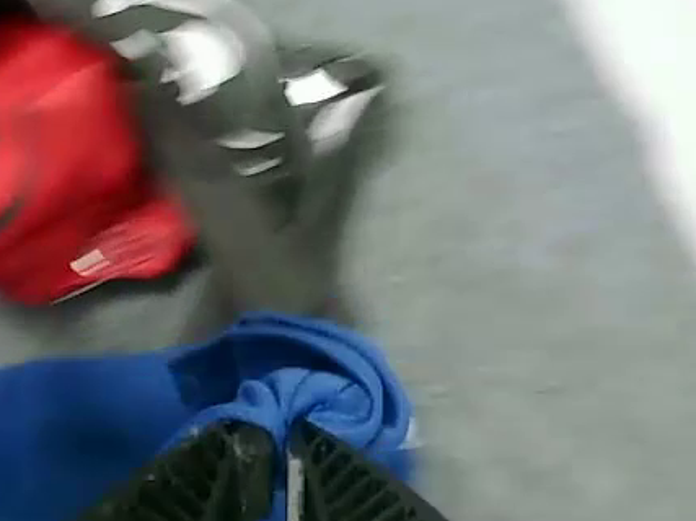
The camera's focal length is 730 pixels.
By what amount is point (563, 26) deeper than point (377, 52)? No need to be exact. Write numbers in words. sixty-three millimetres
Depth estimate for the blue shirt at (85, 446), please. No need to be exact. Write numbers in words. two hundred fifty-one millimetres
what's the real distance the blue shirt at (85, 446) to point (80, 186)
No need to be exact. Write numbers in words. ninety-five millimetres
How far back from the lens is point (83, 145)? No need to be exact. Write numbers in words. two hundred seventy-three millimetres
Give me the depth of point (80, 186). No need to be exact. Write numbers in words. two hundred seventy millimetres
